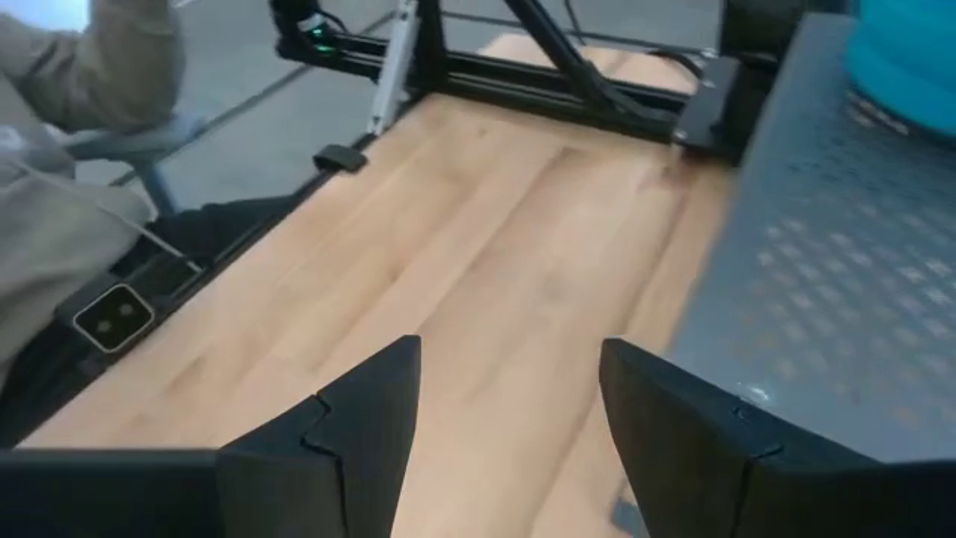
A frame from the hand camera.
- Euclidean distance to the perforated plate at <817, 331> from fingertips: 0.12 m
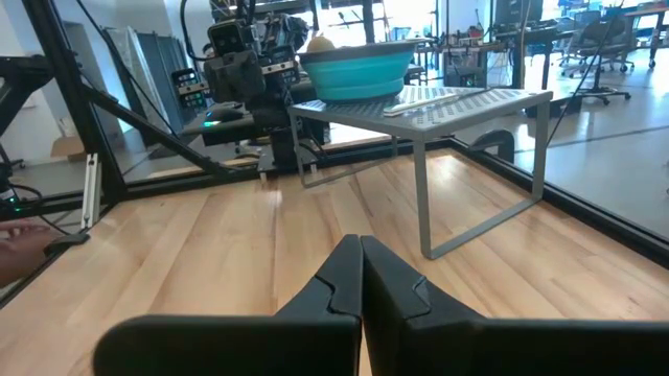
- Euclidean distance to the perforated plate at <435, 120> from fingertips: 0.28 m
